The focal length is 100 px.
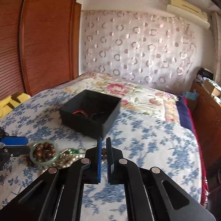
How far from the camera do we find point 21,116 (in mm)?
275

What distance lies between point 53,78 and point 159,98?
1.260 meters

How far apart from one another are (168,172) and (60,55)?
4.505 ft

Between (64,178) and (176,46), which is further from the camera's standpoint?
(176,46)

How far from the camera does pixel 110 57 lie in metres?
1.955

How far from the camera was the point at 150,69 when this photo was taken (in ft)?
6.016

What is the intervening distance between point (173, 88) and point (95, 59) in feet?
5.716

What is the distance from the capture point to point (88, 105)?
0.345 m

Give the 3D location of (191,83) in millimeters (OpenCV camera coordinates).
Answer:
(1642, -558, 1598)

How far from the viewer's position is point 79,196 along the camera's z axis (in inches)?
1.75

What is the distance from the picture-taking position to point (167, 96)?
118.2cm

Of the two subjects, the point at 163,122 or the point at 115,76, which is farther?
the point at 115,76

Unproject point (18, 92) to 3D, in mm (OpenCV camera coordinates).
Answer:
(-837, -182, 669)

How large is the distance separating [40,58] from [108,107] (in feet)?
3.176

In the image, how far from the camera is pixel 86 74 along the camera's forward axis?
4.619 feet

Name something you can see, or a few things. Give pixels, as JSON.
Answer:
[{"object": "pale green bangle", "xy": [43, 161]}, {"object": "headboard", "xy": [2, 51]}]

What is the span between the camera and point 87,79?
1.284 m

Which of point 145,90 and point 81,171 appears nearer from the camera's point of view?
point 81,171
